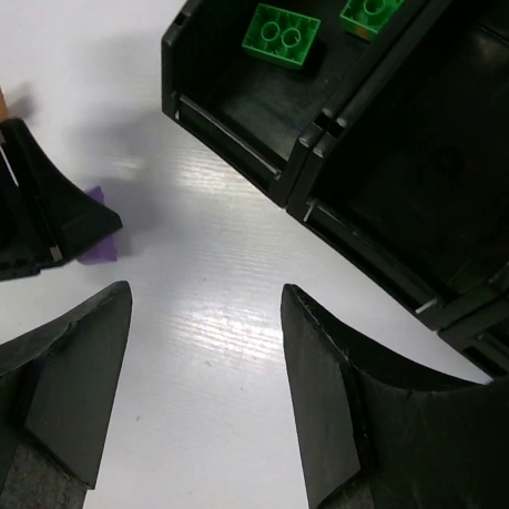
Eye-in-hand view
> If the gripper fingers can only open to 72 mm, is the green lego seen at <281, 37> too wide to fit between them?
No.
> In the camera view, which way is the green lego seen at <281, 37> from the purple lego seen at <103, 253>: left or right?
Right.
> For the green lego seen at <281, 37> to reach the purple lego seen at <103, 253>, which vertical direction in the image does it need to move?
Down.
